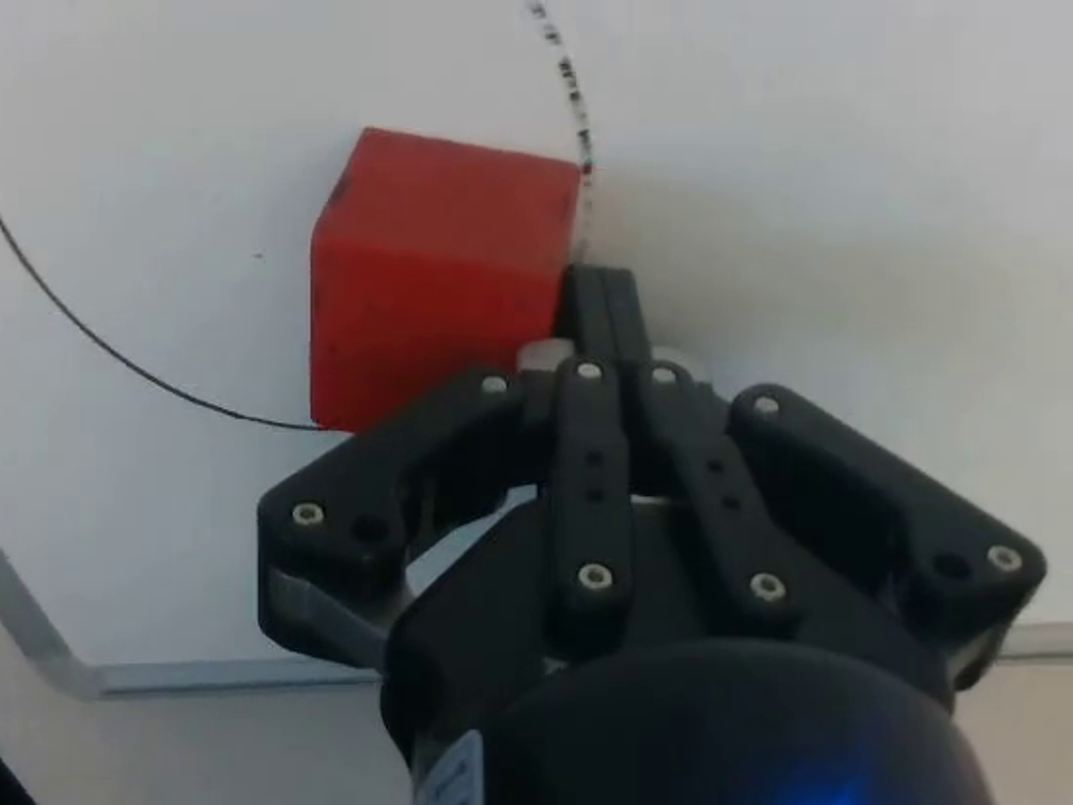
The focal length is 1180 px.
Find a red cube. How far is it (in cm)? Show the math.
Position in the image: (441, 237)
Opposite edges: (313, 271), (554, 312)
Size in the image = √((554 - 313)² + (312 - 271)²) = 244 px
Actual size ≈ 4.8 cm
Distance = focal length × actual size / size in the image = 1180 × 4.8 / 244 = 23.2 cm
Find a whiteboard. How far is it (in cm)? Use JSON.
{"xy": [833, 193], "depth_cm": 25.9}
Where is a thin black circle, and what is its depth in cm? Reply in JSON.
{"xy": [88, 334], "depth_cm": 32.3}
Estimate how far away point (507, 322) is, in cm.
23.1
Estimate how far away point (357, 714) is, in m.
0.430
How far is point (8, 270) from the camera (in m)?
0.312
